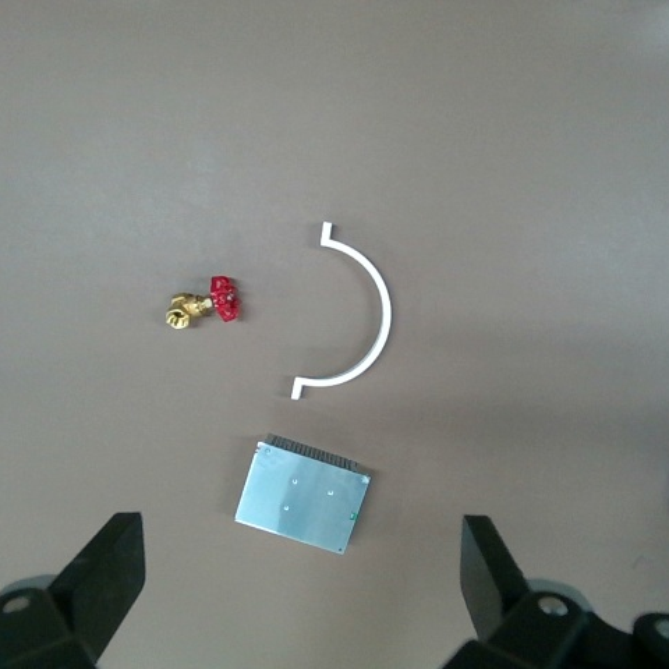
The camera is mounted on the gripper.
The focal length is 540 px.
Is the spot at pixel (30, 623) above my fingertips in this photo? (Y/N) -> N.
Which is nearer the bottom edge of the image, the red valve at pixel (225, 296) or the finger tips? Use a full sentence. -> The finger tips are closer to the bottom edge than the red valve at pixel (225, 296).
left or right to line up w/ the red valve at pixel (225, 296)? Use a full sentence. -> Horizontally, the red valve at pixel (225, 296) is offset from the gripper to the left.
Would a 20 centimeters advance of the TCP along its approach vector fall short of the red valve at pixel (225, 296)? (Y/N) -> Y
